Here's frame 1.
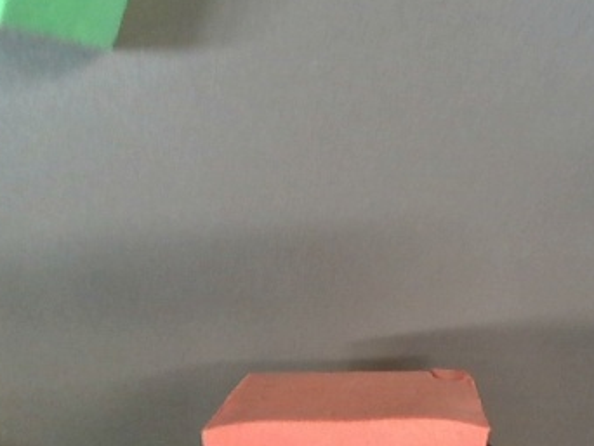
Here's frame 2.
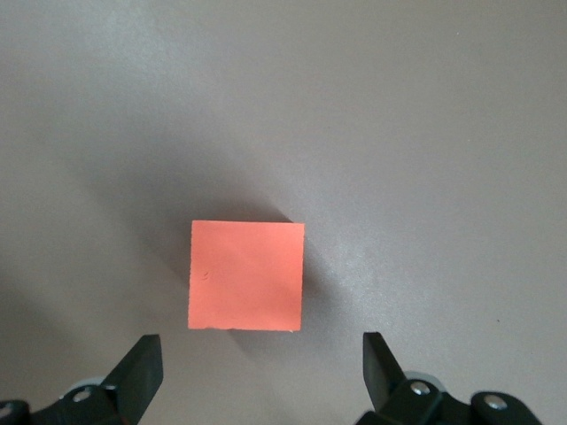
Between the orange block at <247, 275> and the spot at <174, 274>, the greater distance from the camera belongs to the spot at <174, 274>.
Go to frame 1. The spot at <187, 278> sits 0.24m from the camera.
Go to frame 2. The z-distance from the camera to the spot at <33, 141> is 0.24m.
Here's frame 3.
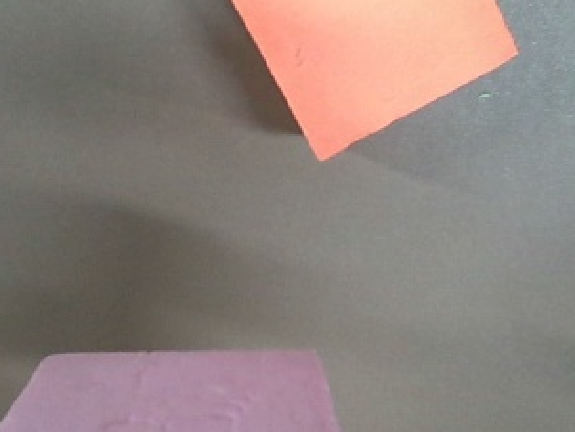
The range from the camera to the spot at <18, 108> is 0.27m.
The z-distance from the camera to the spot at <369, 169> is 0.27m.
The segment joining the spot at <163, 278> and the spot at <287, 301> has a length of 0.05m.
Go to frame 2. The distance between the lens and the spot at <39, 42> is 0.25m.
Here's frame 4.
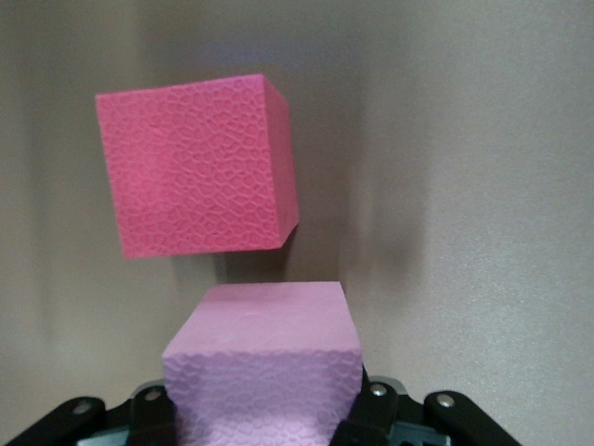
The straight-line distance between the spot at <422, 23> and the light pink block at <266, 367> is 0.16m.
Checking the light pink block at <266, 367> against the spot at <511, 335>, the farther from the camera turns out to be the spot at <511, 335>.
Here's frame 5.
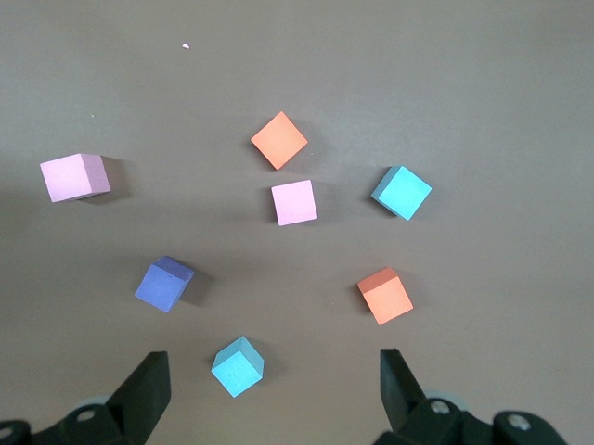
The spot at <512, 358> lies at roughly 0.64m from the camera.
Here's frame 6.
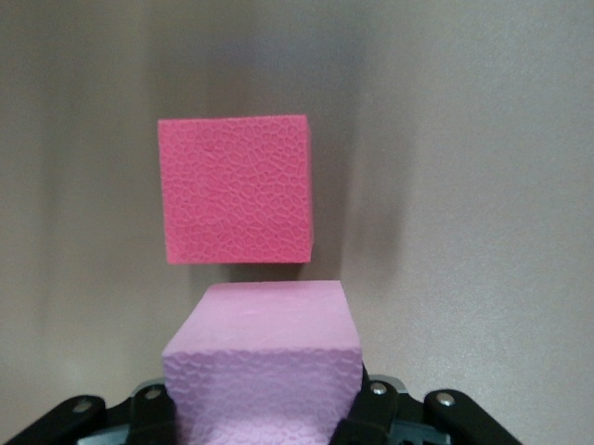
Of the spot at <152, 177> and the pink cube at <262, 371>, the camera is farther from the spot at <152, 177>.
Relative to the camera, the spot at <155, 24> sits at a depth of 0.22m.
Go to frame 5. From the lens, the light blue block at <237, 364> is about 0.58m away.
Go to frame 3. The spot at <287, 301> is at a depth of 0.28m.
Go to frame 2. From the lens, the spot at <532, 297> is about 0.24m away.
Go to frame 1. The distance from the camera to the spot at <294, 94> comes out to 0.22m.
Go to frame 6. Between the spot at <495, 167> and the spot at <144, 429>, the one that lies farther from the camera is the spot at <495, 167>.
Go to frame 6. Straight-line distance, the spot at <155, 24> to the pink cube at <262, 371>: 0.22m.
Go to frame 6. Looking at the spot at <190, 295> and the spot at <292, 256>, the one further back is the spot at <190, 295>.
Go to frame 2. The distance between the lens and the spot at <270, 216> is 0.24m.
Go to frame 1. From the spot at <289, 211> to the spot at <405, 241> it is 0.04m.
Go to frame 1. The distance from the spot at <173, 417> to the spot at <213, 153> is 0.10m.
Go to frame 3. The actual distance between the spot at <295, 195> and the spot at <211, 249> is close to 0.04m.
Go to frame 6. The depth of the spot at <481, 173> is 0.19m.
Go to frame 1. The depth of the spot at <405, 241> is 0.22m.
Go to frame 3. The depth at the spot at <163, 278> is 0.28m.
